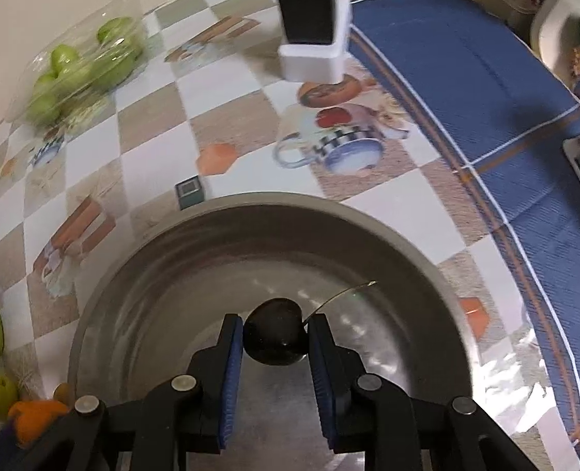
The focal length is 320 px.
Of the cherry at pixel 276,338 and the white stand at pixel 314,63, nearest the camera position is the cherry.
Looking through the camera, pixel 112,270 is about 6.6 in away.
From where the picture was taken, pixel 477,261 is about 6.7 in away.
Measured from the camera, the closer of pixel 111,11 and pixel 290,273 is pixel 290,273.
